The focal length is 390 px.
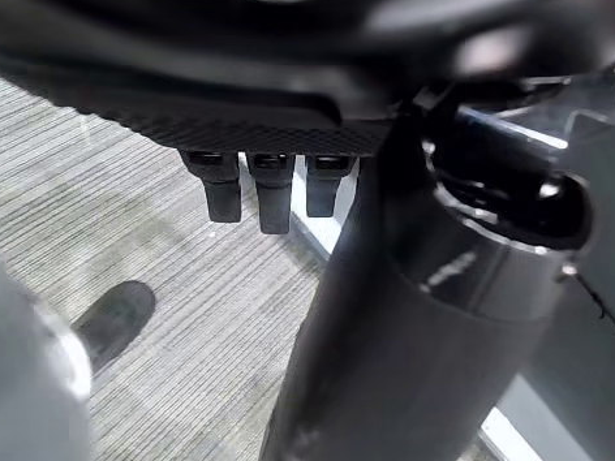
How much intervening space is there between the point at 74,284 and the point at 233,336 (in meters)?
0.225

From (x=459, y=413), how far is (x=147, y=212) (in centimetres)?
59.5

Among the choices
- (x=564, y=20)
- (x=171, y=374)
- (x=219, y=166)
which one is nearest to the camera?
(x=564, y=20)

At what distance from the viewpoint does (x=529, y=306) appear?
50mm

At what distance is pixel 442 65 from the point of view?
0.165 feet

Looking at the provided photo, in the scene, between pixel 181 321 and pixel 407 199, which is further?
pixel 181 321

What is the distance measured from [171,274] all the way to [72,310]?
12.9cm

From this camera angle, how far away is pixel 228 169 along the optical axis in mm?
129

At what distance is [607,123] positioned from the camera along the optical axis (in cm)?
5.6

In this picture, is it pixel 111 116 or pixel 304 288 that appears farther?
pixel 304 288

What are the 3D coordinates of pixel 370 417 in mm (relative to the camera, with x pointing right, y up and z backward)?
(10, -29, -61)

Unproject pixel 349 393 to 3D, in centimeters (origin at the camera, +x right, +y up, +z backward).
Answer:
(0.6, -2.5, -6.1)

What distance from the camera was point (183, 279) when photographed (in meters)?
0.583

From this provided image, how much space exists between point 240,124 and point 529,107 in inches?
1.72

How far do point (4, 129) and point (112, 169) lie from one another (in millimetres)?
148

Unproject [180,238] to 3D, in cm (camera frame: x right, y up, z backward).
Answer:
(-19.1, -1.3, -59.6)

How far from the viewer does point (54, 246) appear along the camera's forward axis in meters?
0.543

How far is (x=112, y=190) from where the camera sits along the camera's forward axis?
1.913ft

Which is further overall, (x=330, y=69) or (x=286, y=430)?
(x=286, y=430)

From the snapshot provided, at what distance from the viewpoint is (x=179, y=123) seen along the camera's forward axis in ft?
0.219

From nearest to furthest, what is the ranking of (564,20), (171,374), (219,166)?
(564,20)
(219,166)
(171,374)

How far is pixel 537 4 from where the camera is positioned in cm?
4.3
